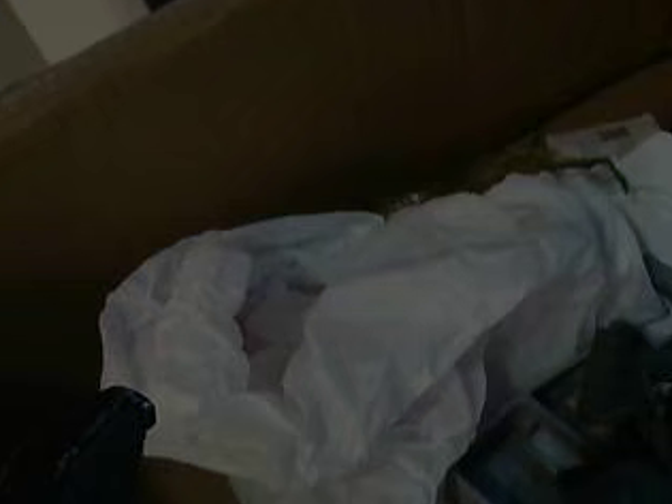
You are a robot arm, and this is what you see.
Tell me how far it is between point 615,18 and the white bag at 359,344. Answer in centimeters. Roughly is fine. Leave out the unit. 26
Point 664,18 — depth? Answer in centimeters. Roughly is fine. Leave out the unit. 48
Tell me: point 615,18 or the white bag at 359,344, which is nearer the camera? white bag at 359,344
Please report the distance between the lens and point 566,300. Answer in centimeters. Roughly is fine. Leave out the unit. 32
